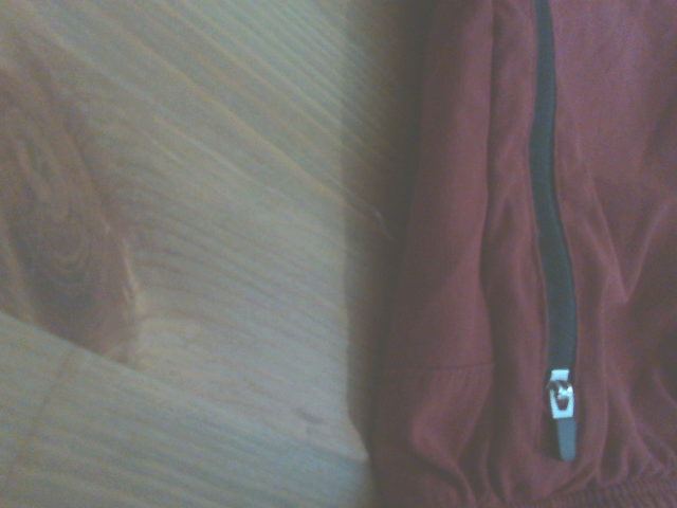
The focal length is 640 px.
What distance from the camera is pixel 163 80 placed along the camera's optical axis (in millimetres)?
126

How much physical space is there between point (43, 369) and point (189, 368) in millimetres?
26

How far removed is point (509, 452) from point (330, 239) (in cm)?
6.2

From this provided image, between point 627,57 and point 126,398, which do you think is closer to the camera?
point 126,398

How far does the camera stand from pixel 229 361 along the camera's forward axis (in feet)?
0.418

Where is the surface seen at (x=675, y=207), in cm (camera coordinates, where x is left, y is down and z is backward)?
(-10.4, -1.6, -19.9)

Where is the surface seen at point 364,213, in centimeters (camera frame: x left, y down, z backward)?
(-0.7, -1.1, -15.2)

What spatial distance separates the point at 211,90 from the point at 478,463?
0.099 metres

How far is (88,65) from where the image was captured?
11.8 centimetres

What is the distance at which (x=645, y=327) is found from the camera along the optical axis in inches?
7.49

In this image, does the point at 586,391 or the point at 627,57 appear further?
the point at 627,57

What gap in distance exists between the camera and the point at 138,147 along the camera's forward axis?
122 millimetres

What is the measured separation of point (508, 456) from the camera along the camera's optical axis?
0.471 feet

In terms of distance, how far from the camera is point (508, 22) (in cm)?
15.1

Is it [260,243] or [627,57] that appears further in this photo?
[627,57]

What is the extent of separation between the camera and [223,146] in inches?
5.21

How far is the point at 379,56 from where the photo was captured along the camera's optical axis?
161 mm

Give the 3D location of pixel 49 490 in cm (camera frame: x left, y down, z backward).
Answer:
(4.7, 3.8, -10.7)

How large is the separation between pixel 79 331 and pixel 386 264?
2.81 inches
